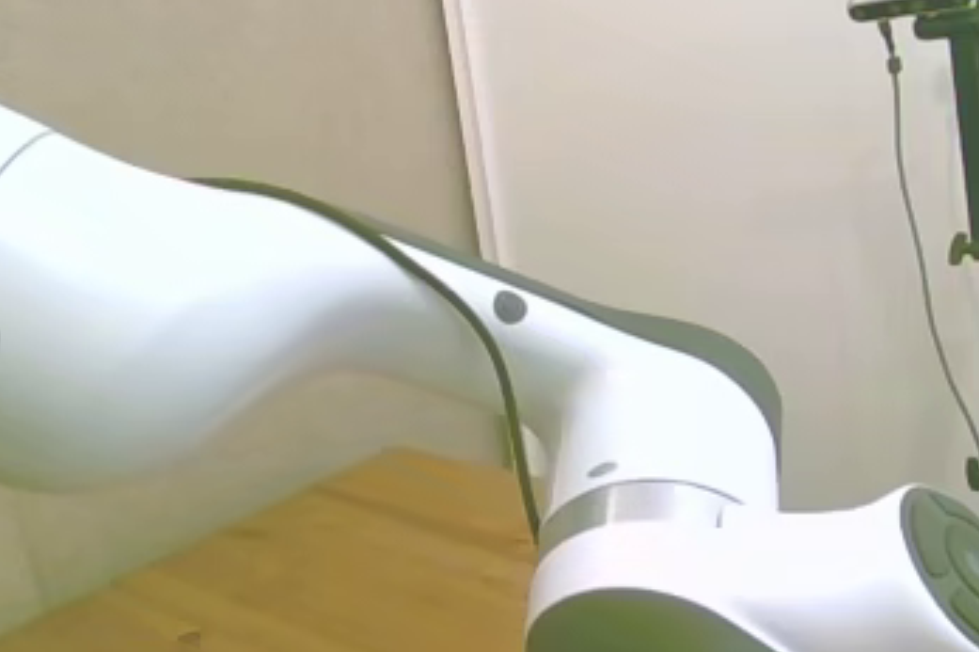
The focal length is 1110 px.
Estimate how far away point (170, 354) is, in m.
0.328
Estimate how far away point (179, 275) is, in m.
0.332
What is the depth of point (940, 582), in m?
0.370
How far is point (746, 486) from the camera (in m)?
0.412
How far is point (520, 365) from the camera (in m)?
0.450
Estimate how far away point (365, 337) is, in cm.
42.8
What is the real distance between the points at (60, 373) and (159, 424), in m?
0.036
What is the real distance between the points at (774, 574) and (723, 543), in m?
0.020
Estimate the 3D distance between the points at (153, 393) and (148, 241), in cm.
4.6
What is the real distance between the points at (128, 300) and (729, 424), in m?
0.226
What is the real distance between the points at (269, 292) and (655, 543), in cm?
15.4
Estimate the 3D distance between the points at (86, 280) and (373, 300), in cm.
11.9
